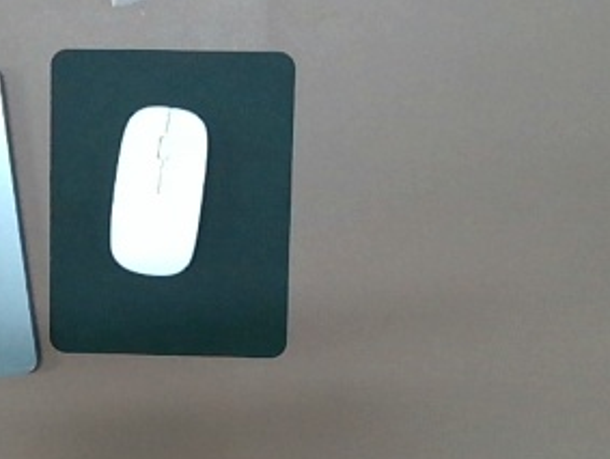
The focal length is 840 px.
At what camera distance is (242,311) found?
0.571 m

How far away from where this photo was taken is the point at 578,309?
59.9cm

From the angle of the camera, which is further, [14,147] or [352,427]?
[352,427]

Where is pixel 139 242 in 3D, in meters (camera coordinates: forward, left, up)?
(0.537, 0.109, -0.008)

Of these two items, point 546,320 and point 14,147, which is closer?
point 14,147

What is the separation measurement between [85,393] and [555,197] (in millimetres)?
344

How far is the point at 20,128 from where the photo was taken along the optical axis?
0.540m

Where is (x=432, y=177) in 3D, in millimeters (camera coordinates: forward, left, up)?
(577, -82, 35)

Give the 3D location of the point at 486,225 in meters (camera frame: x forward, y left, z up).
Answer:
(0.585, -0.118, 0.003)

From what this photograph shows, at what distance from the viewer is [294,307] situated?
57.6cm

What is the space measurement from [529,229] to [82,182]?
30.1cm

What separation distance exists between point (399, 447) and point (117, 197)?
26.0cm

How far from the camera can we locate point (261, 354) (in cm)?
57.6

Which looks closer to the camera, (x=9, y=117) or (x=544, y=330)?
(x=9, y=117)

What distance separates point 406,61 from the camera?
56.6cm

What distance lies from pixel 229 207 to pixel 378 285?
114 millimetres

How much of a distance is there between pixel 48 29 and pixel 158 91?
0.084m

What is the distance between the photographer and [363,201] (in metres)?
0.573

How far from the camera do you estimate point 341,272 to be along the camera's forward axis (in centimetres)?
57.7

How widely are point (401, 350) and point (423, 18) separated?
0.222 meters

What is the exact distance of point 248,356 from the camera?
575 millimetres
